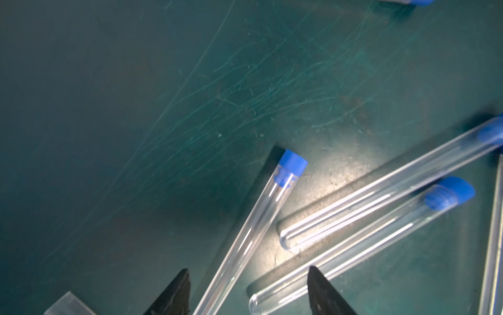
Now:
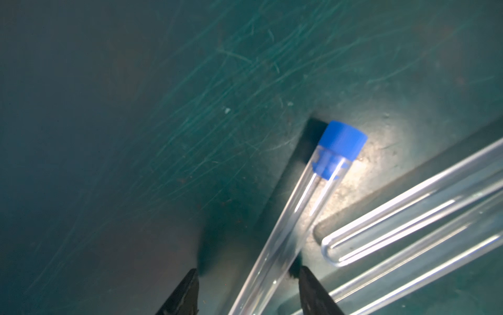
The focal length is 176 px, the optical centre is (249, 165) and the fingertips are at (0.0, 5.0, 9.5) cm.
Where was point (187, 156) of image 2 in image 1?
[189, 163]
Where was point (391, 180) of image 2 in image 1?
[329, 193]
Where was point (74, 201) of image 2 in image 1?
[98, 189]
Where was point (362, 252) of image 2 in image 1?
[309, 240]
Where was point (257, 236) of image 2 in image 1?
[234, 226]
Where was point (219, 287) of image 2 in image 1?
[201, 266]
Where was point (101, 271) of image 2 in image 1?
[109, 247]
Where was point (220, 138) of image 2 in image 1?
[213, 153]
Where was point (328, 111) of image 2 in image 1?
[286, 143]
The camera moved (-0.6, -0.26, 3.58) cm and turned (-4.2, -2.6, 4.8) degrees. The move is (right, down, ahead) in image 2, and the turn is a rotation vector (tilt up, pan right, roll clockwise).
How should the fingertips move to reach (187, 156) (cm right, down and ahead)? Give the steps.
Match in image 1: (189, 163)
Lens distortion: small
Corrected for the turn = (189, 163) rotated by (4.2, 2.6, -4.8) degrees = (197, 155)
Disparity in x = 197 − 187 = 10 px
Pixels from centre = 197 − 249 = -52 px
Depth = (focal length × move right − pixels from centre × move ahead) ÷ disparity = (176 × (-0.6) − (-52) × 3.58) ÷ 10 = (-105.6 − (-186.16)) ÷ 10 = 80.56 ÷ 10 = 8.1 cm
Right of the camera = (x − centre x) × depth ÷ focal length = (187 − 249) × 8.1 ÷ 176 = -2.9 cm
Down from the camera = (y − centre y) × depth ÷ focal length = (156 − 165) × 8.1 ÷ 176 = -0.4 cm
From the fingertips = (right, down, depth) − fingertips = (-2.9, -0.4, 8.1) − (0.0, 5.0, 9.5) = (-2.9, -5.4, -1.4) cm
Is that point where the fingertips would close? no
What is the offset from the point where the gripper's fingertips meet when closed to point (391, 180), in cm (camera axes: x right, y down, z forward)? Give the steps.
Match in image 1: (329, 193)
Lens distortion: small
Corrected for the turn = (329, 193) rotated by (4.2, 2.6, -4.8) degrees = (340, 173)
Disparity in x = 340 − 391 = -51 px
Pixels from centre = 340 − 249 = 91 px
Depth = (focal length × move right − pixels from centre × move ahead) ÷ disparity = (176 × (-0.6) − 91 × 3.58) ÷ (-51) = (-105.6 − 325.78) ÷ (-51) = -431.38 ÷ (-51) = 8.5 cm
Right of the camera = (x − centre x) × depth ÷ focal length = (391 − 249) × 8.5 ÷ 176 = 6.9 cm
Down from the camera = (y − centre y) × depth ÷ focal length = (180 − 165) × 8.5 ÷ 176 = 0.7 cm
From the fingertips = (right, down, depth) − fingertips = (6.9, 0.7, 8.5) − (0.0, 5.0, 9.5) = (6.9, -4.3, -1.0) cm
Is that point where the fingertips would close? no
